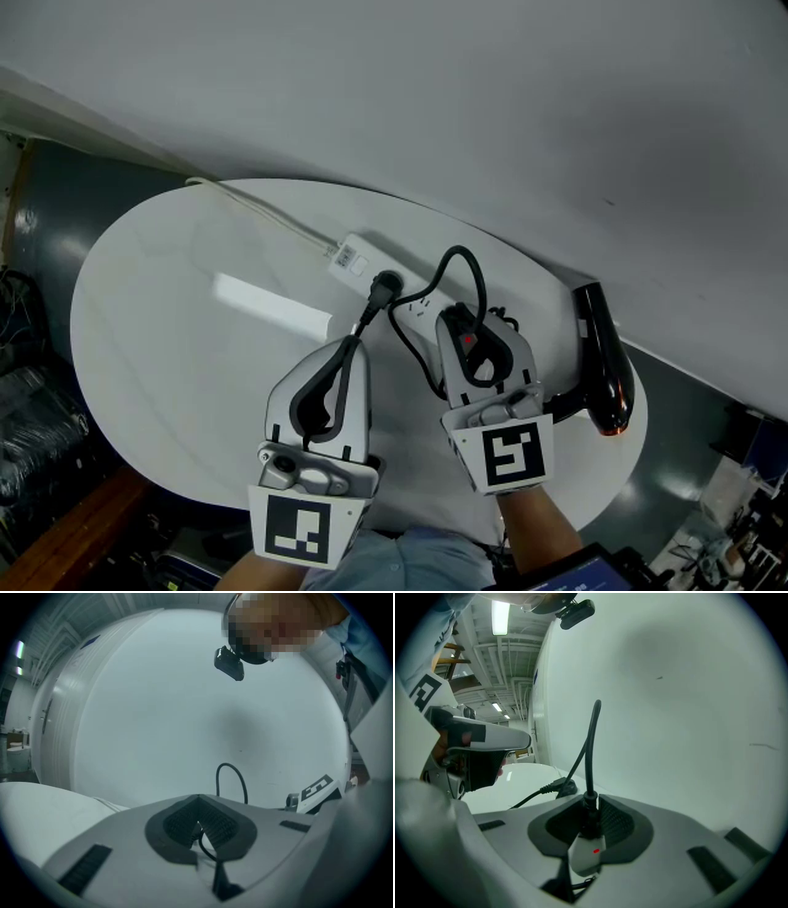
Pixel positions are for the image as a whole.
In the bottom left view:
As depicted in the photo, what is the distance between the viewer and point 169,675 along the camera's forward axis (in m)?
0.24

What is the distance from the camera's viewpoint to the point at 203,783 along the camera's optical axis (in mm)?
272

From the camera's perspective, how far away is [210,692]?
24.5 cm

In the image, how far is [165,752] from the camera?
259mm

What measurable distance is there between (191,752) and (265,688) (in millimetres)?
337

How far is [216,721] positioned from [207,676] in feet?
0.48

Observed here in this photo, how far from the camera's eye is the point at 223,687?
0.800 feet

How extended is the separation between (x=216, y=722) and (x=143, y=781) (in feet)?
0.96

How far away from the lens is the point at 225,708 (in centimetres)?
24.9

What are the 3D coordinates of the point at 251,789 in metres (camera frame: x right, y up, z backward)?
(0.180, -0.129, -0.269)

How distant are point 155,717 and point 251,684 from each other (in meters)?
0.33

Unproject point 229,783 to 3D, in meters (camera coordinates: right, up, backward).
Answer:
(0.098, -0.102, -0.270)

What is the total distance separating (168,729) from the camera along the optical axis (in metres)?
0.25

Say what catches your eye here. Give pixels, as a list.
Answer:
- thin black cable (205, 850)

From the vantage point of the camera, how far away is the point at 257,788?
26.9cm
